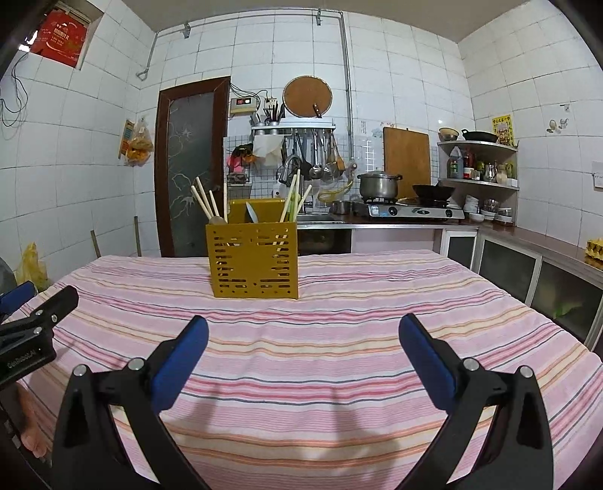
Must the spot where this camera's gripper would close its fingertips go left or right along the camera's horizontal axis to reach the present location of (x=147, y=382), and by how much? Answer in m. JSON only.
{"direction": "left", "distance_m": 0.053}

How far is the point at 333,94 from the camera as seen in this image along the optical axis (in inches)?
58.71

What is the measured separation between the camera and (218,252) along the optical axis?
371mm

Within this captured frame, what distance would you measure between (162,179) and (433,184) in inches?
88.32

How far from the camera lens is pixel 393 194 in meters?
1.30

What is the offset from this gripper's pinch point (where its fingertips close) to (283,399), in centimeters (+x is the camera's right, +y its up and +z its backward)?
(-1.9, -10.3, -5.1)

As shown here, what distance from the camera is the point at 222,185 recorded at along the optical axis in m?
1.63

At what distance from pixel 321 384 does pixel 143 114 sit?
2.24 metres

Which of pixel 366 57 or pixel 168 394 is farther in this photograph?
pixel 366 57

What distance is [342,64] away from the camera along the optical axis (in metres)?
1.42

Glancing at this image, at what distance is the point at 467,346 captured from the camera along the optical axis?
0.691ft

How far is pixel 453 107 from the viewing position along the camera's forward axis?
5.004 feet

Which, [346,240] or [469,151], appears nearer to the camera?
[346,240]

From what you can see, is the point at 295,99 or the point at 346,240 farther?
the point at 295,99

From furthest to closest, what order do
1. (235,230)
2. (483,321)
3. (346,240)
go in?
(346,240), (235,230), (483,321)

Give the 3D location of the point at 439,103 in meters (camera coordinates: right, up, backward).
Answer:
(1.229, 1.294, -1.516)

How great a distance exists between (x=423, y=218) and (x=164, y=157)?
193.4 cm

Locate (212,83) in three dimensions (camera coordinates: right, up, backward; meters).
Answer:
(-0.712, 1.296, -1.406)

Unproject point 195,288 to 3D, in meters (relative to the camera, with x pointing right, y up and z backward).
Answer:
(-0.205, -0.080, -0.410)

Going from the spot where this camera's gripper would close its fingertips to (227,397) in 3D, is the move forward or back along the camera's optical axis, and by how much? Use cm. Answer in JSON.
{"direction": "forward", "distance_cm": 4.8}

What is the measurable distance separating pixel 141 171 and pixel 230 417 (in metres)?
2.05

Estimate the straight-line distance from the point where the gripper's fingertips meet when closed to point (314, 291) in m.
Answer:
0.28

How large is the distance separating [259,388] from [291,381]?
0.03m

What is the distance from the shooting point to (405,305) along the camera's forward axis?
0.33 meters

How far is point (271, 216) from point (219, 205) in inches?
54.54

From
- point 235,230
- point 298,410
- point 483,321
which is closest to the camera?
point 298,410

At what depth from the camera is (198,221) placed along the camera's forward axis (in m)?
1.70
